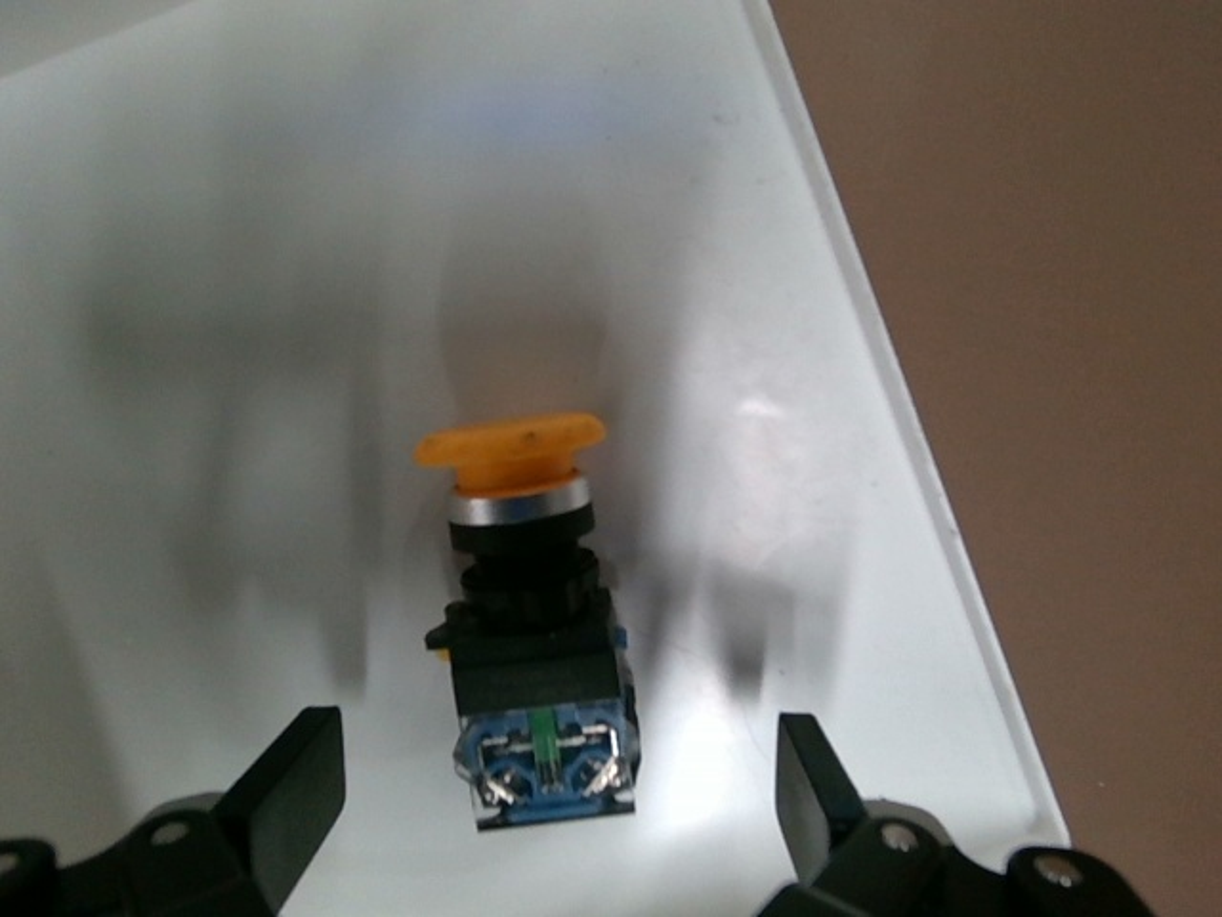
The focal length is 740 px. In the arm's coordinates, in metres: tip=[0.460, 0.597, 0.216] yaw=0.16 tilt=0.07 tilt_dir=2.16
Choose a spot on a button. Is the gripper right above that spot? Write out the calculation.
Button: pixel (537, 650)
Where the gripper would land: (567, 730)
Offset right in the picture: about -0.005 m
Offset up in the picture: about 0.022 m
Picture right, in the arm's axes = (cos(yaw), sin(yaw)) = (cos(0.16), sin(0.16)) = (0.987, 0.159)
Picture up, in the arm's axes = (-sin(yaw), cos(yaw)) = (-0.159, 0.987)
Move = offset right * picture right + offset up * picture up = -0.005 * (0.987, 0.159) + 0.022 * (-0.159, 0.987) = (-0.008, 0.021) m
Target = tip + move = (0.460, 0.597) + (-0.008, 0.021) = (0.452, 0.618) m
Distance to move = sqrt((-0.008)^2 + 0.021^2) = 0.022 m
Lined up (within 0.02 m)? 0.022 >= 0.02, so no
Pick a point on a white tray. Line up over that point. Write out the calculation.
White tray: pixel (230, 249)
Where the gripper would land: (567, 730)
Offset right in the picture: about -0.075 m
Offset up in the picture: about 0.109 m
Picture right, in the arm's axes = (cos(yaw), sin(yaw)) = (cos(0.16), sin(0.16)) = (0.987, 0.159)
Picture up, in the arm's axes = (-sin(yaw), cos(yaw)) = (-0.159, 0.987)
Move = offset right * picture right + offset up * picture up = -0.075 * (0.987, 0.159) + 0.109 * (-0.159, 0.987) = (-0.091, 0.096) m
Target = tip + move = (0.460, 0.597) + (-0.091, 0.096) = (0.369, 0.693) m
Distance to move = sqrt((-0.091)^2 + 0.096^2) = 0.132 m
Already lined up (within 0.02 m)? 0.132 >= 0.02, so no
